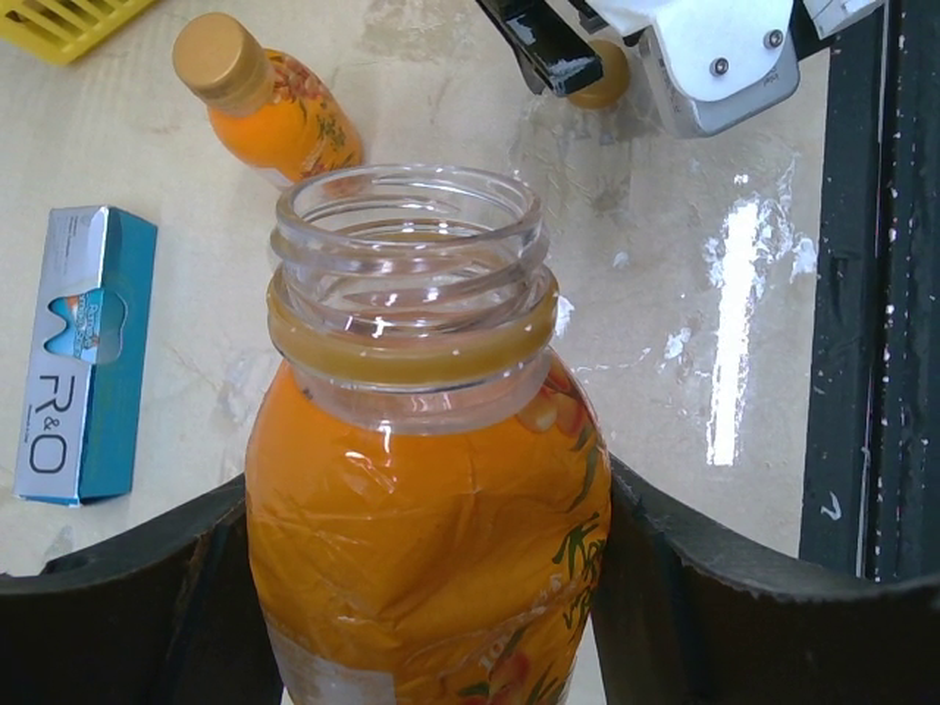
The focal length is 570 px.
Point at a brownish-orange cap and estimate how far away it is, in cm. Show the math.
Location: (602, 94)
Edge pixels: (592, 107), (617, 46)
Span in the image = √((617 − 592)² + (107 − 46)²) = 66 px
Actual span ≈ 3.8 cm
Distance from the camera = focal length × actual span / span in the image = 570 × 3.8 / 66 = 32.8 cm
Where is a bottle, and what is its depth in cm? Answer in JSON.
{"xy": [429, 466], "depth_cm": 7.4}
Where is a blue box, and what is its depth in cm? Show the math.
Location: (93, 307)
Edge pixels: (70, 503), (107, 208)
Span in the image = √((107 − 70)² + (503 − 208)²) = 297 px
Actual span ≈ 18.5 cm
Distance from the camera = focal length × actual span / span in the image = 570 × 18.5 / 297 = 35.5 cm
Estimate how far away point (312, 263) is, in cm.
7.0
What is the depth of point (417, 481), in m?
0.073
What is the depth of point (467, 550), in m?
0.078
